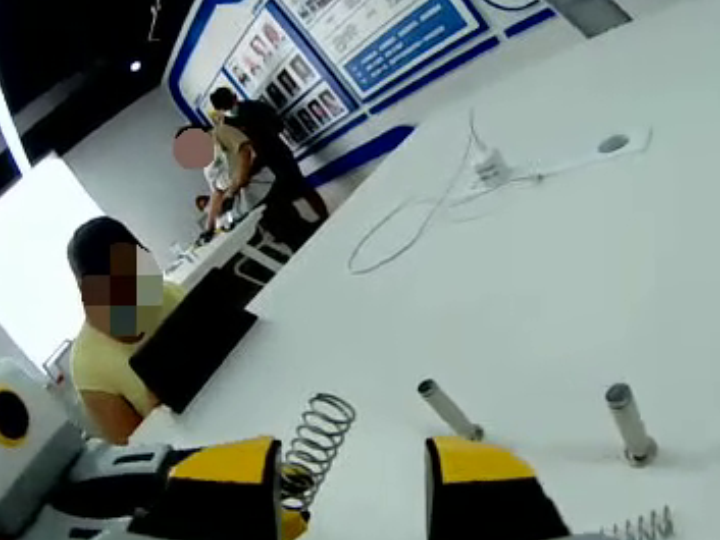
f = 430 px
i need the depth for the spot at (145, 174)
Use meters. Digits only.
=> 4.28
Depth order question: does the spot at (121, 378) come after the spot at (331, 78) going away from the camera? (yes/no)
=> No.
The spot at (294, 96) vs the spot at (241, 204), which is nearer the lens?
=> spot at (241, 204)
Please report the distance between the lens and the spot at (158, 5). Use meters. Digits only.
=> 3.05
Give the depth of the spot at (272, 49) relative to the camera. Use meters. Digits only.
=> 3.00
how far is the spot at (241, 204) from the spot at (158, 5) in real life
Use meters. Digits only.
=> 2.35
